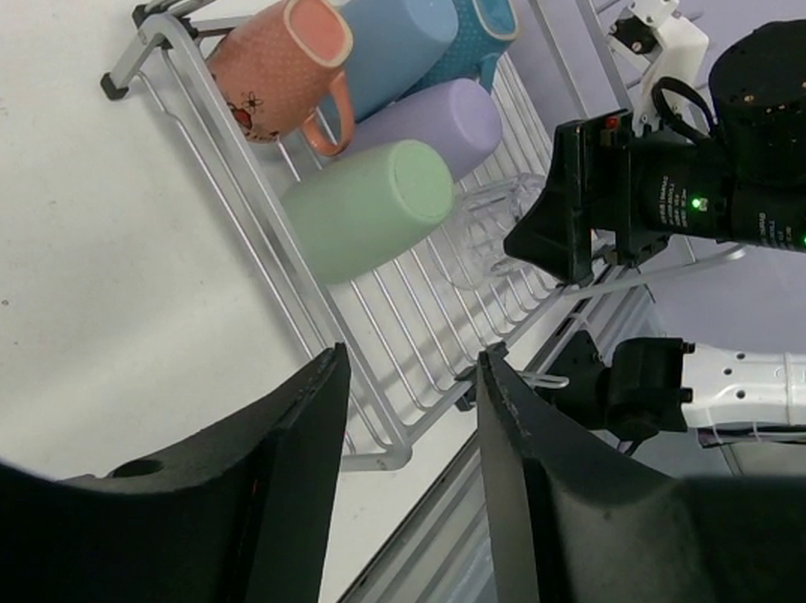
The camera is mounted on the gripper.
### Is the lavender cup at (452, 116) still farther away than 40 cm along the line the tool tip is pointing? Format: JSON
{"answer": false}

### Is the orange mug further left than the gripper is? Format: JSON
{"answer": true}

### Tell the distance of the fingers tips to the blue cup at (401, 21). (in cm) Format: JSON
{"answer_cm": 29.5}

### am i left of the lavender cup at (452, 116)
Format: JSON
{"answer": true}

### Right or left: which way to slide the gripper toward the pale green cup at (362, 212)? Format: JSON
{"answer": "left"}

